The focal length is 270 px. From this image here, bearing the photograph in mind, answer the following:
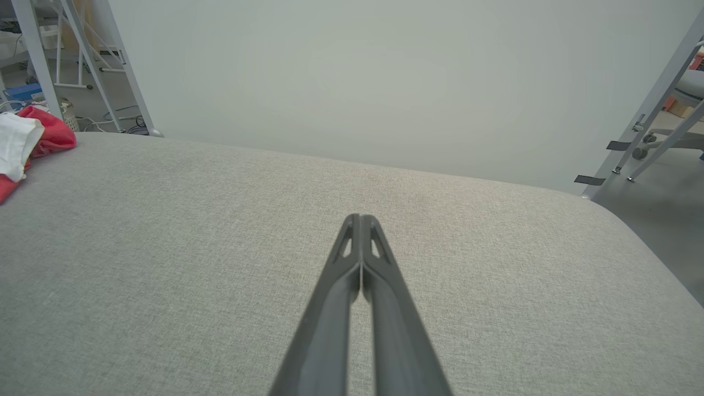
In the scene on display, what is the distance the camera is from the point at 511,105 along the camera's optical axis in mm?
555

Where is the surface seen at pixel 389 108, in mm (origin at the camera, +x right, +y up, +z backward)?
(87, 199, -608)

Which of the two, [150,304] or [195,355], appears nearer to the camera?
[195,355]

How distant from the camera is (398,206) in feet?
1.16

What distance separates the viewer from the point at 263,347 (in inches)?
8.10

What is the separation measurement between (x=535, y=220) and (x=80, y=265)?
52.3 centimetres

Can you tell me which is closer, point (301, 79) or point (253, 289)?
point (253, 289)

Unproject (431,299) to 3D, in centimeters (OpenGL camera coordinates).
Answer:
(7.4, -9.4, -24.6)

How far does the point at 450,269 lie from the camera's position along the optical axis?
0.28m

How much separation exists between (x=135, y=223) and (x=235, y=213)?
0.357 ft

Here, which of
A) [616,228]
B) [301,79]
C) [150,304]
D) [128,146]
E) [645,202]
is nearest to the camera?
[150,304]

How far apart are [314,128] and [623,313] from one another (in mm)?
622

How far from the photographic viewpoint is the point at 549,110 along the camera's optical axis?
54.5 centimetres

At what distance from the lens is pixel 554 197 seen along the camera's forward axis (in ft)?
1.38

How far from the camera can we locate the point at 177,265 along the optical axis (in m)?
0.26

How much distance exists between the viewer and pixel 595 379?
8.01 inches

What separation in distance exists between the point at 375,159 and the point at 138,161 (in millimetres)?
484

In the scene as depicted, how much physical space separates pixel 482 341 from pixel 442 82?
1.622 feet

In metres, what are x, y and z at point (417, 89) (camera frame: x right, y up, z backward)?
(0.142, 0.228, -0.572)

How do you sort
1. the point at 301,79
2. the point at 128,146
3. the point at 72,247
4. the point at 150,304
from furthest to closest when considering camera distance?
1. the point at 301,79
2. the point at 128,146
3. the point at 72,247
4. the point at 150,304

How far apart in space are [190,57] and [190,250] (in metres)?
0.56

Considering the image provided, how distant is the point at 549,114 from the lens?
550mm
